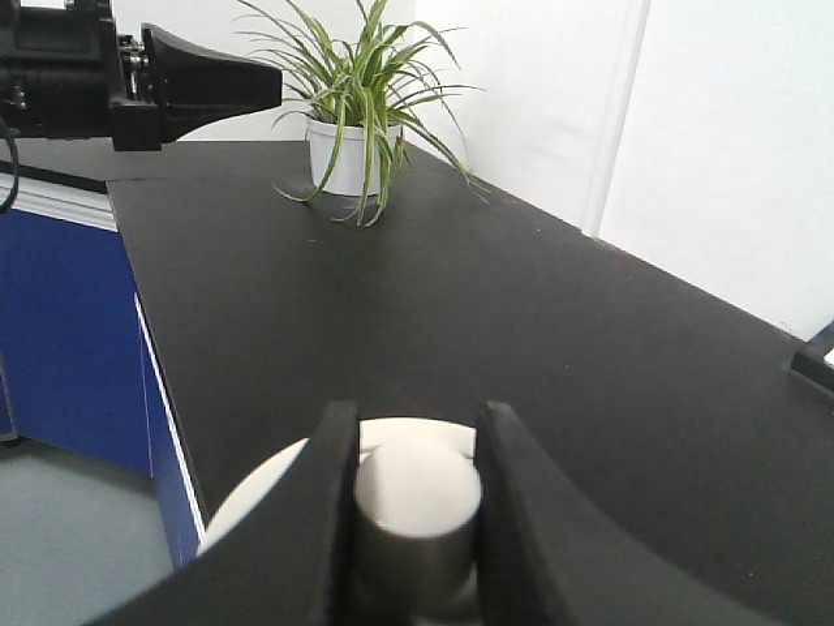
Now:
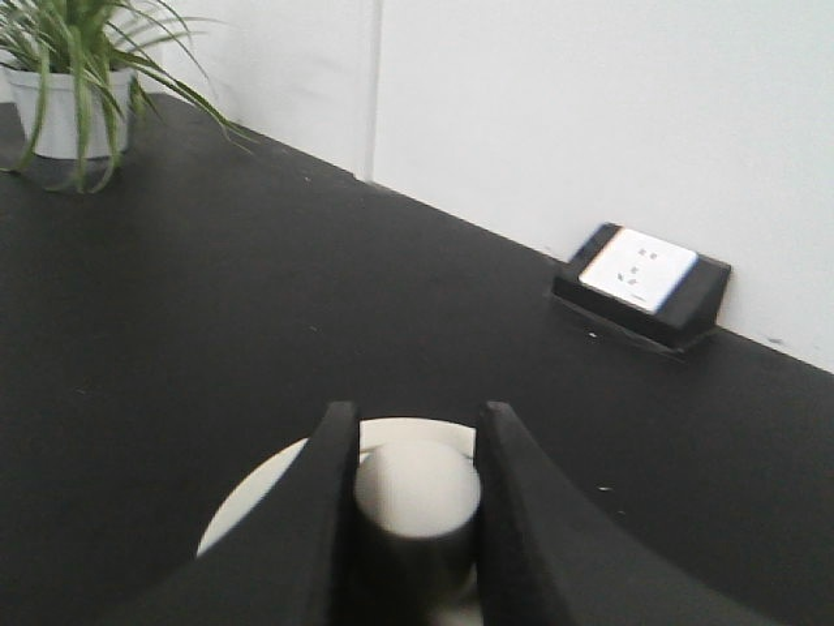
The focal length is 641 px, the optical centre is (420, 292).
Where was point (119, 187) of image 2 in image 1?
[386, 223]
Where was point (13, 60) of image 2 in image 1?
[311, 110]
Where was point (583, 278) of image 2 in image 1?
[828, 358]
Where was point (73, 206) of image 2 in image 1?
[355, 236]
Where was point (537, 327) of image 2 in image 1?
[777, 399]
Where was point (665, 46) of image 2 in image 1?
out of view
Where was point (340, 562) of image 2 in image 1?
on the gripper
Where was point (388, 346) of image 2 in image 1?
[635, 393]
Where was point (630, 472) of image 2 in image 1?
out of view
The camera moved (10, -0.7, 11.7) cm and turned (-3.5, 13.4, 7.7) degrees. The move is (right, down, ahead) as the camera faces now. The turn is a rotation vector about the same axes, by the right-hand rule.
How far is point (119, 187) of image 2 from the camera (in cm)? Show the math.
Match in image 1: (386, 223)
Lens distortion: small
With the camera's turn undone = (386, 223) rotated by (3.5, -13.4, -7.7) degrees = (218, 195)
Disparity in x = 218 - 119 = 99 px
Pixels from centre = 218 - 420 = -202 px
Depth = (focal length * move right - pixels from centre * move ahead) / disparity = (641 * 10 - (-202) * 11.7) / 99 = (6410 - (-2363.4)) / 99 = 8773.4 / 99 = 88.6 cm
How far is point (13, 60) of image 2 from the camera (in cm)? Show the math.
Match in image 1: (311, 110)
Lens distortion: small
With the camera's turn undone = (311, 110) rotated by (3.5, -13.4, -7.7) degrees = (114, 80)
Disparity in x = 114 - 13 = 101 px
Pixels from centre = 114 - 420 = -306 px
Depth = (focal length * move right - pixels from centre * move ahead) / disparity = (641 * 10 - (-306) * 11.7) / 101 = (6410 - (-3580.2)) / 101 = 9990.2 / 101 = 98.9 cm
